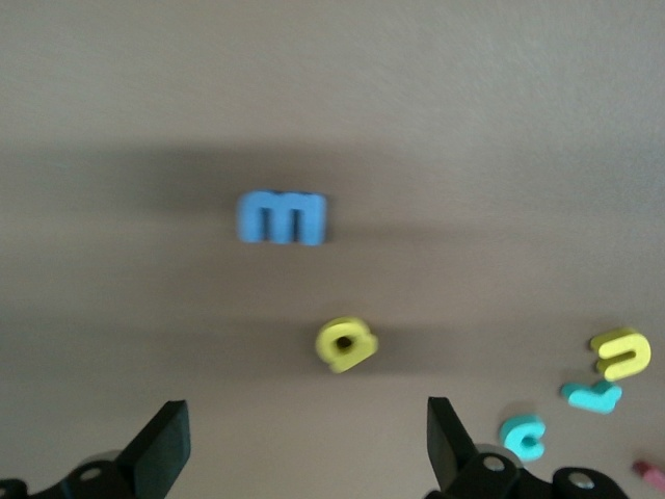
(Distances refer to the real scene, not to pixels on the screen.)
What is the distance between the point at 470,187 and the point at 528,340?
0.09 metres

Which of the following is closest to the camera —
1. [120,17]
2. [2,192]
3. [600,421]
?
[120,17]

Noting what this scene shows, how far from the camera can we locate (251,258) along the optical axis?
0.19 metres

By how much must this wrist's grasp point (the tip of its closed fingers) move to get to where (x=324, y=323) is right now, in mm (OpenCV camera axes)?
(5, -27, 40)

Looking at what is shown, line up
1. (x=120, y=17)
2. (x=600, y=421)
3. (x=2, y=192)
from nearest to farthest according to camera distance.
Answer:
(x=120, y=17), (x=2, y=192), (x=600, y=421)

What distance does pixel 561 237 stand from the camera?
0.19 metres

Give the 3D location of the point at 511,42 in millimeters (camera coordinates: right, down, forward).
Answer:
(72, -87, 163)

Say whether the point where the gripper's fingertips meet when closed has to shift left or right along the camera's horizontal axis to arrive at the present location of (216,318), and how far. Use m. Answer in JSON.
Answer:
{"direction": "left", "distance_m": 0.050}

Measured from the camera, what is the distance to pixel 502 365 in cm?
21.1

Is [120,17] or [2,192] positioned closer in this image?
[120,17]

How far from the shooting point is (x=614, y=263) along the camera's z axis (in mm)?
192

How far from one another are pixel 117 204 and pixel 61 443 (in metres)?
0.15

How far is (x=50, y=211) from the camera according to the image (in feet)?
0.62

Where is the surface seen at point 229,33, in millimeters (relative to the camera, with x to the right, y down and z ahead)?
(-44, -90, 164)

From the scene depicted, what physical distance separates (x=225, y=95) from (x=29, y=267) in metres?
0.13

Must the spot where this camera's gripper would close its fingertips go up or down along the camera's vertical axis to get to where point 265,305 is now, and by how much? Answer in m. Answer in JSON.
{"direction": "up", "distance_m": 0.037}

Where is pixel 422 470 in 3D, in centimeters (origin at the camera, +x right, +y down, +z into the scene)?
(5.1, 12.7, 23.4)

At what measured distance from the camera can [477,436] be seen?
0.23 m

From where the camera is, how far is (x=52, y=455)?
23.4 cm

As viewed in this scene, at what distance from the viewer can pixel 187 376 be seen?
0.708 feet

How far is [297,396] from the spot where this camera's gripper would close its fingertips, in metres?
0.06

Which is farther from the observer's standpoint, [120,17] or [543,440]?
[543,440]

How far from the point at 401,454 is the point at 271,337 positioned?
0.342 feet

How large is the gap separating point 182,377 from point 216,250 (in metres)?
0.08

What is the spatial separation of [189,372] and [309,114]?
0.15 meters

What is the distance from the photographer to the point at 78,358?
21.3 centimetres

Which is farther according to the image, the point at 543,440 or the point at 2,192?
the point at 543,440
